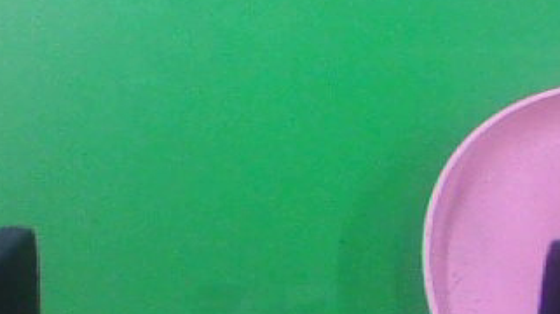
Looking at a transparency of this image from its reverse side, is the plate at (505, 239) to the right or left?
left
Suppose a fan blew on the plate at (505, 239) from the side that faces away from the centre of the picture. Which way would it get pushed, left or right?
left
